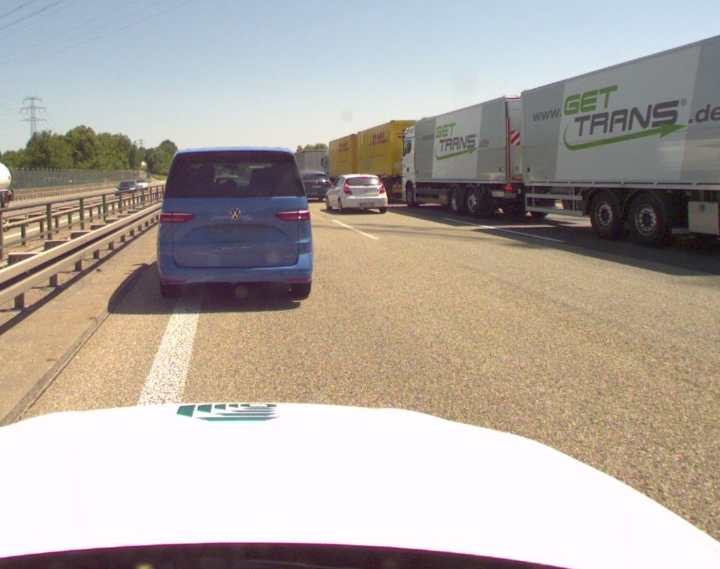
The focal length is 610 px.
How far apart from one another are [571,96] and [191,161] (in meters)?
11.1

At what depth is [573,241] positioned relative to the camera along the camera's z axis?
14.2m

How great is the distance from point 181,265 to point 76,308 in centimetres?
126

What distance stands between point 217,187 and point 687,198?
9888mm

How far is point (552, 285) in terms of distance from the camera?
355 inches

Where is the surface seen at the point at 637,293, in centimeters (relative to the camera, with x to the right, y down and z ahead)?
(324, 2, 862)

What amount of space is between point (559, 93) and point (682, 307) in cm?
943

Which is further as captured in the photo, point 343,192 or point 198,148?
point 343,192

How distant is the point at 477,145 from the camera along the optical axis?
66.8ft

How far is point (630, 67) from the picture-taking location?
13076 mm

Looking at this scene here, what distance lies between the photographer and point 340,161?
42.3 m

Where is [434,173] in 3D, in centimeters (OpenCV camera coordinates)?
(267, -424, 2436)

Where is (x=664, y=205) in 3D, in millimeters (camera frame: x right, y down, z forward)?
(5447, -1565, 12909)

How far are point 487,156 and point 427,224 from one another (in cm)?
321

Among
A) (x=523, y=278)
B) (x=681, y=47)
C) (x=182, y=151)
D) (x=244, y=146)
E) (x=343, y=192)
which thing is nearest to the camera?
(x=182, y=151)

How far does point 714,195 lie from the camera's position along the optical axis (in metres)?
12.6

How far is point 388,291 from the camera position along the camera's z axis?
8.34 metres

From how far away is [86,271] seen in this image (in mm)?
8712

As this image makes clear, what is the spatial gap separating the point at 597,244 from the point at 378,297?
24.3 feet

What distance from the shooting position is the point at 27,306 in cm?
626

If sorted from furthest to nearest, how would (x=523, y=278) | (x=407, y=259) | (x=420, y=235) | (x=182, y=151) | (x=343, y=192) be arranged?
(x=343, y=192), (x=420, y=235), (x=407, y=259), (x=523, y=278), (x=182, y=151)

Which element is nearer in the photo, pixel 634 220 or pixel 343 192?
pixel 634 220
